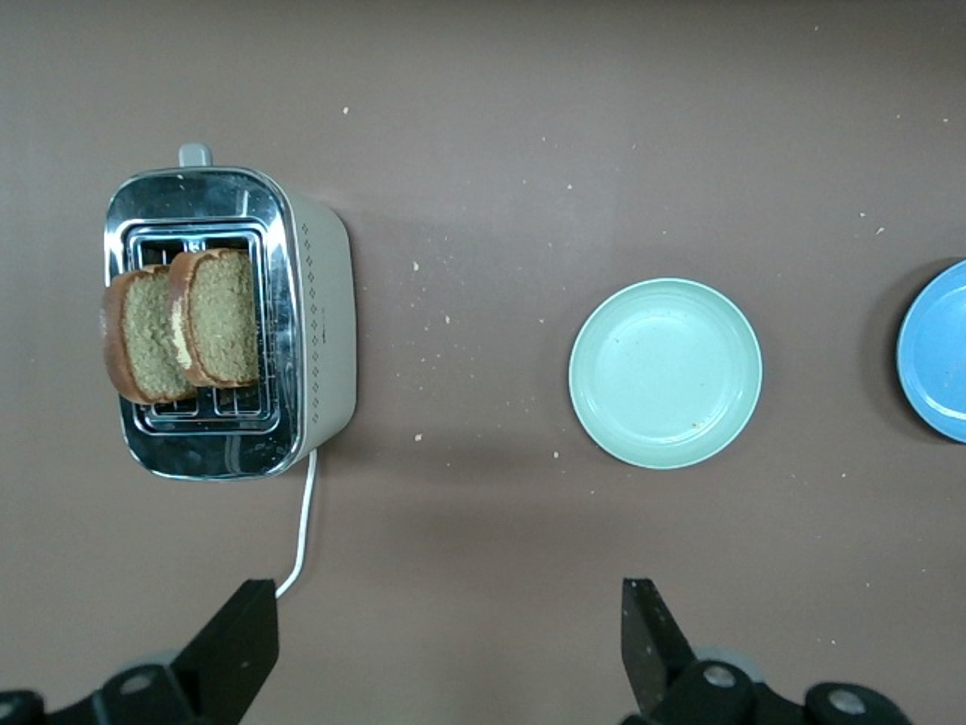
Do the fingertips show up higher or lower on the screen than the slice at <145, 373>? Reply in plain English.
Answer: The fingertips are lower in the picture.
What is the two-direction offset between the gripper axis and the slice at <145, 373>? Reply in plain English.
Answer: The alignment correction needed for the slice at <145, 373> in the gripper's own frame is 24.6 cm to the left and 3.5 cm up.
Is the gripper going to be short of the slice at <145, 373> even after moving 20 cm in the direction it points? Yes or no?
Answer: yes
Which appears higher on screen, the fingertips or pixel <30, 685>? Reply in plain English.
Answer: In the picture, the fingertips appear higher than pixel <30, 685>.
